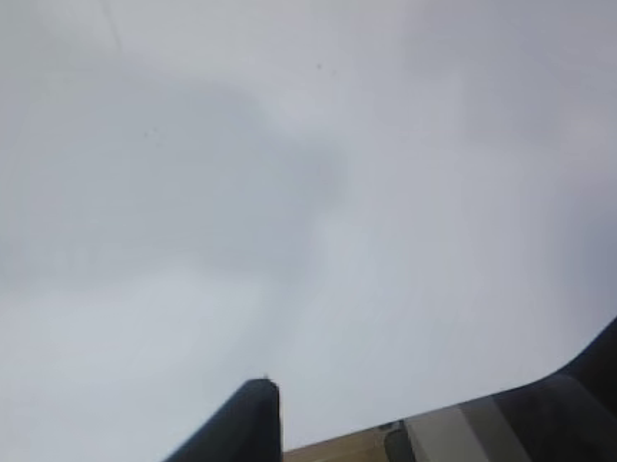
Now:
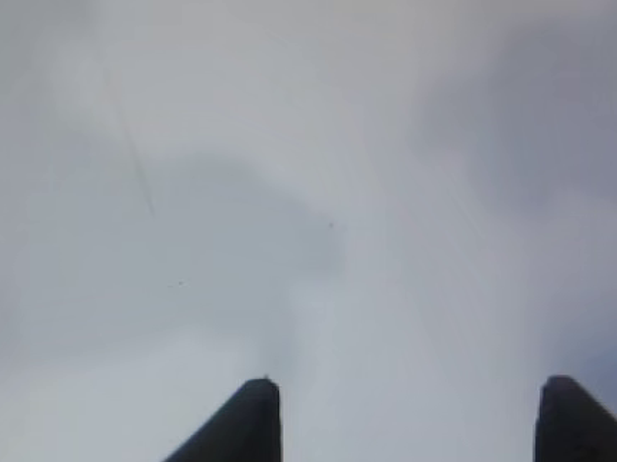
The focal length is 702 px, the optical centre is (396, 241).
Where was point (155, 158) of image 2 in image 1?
out of view
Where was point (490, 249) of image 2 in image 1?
[489, 106]
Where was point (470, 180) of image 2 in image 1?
[469, 29]
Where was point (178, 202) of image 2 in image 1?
[150, 50]
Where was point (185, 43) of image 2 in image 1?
out of view
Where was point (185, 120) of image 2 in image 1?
out of view
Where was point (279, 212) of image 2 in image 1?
[262, 63]
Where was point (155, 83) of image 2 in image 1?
out of view
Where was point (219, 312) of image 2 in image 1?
[201, 172]
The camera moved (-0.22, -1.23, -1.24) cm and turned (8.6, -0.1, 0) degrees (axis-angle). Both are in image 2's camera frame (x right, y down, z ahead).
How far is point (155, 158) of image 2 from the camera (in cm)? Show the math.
Match in image 1: out of view, so can't triangulate
Estimated depth ≈ 23.8 cm
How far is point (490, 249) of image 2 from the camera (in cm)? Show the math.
Match in image 1: (489, 106)
Lens distortion: small
Corrected for the turn = (489, 106) rotated by (-8.6, 0.1, 0) degrees = (489, 213)
Parallax in y = 213 - 249 = -36 px
Pixels from centre = 213 - 241 = -28 px
Depth = (focal length * move down - pixels from centre * move ahead) / parallax = (702 * (-1.23) - (-28) * (-1.24)) / (-36) = (-863.46 - 34.72) / (-36) = -898.18 / (-36) = 24.9 cm
